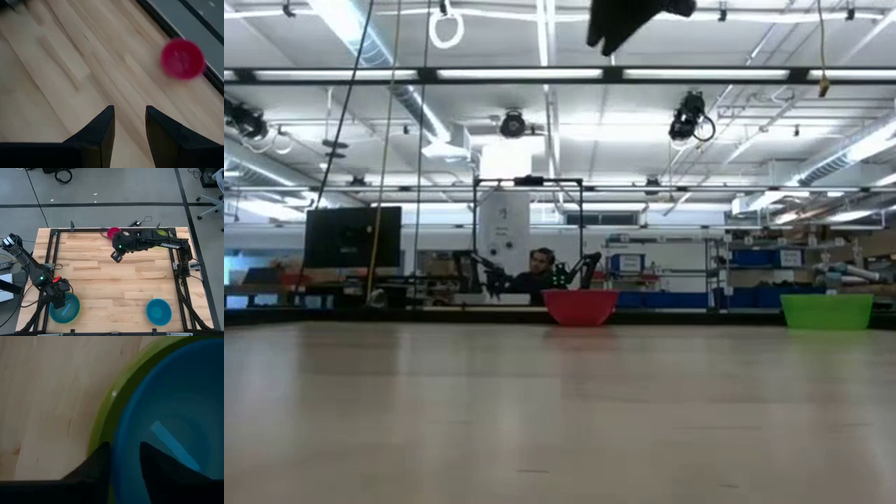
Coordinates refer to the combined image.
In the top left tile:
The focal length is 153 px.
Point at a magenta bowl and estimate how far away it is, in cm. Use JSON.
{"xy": [183, 58], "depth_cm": 41.5}
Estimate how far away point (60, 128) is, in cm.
37.3
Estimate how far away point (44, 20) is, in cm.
44.4
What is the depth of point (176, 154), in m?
0.062
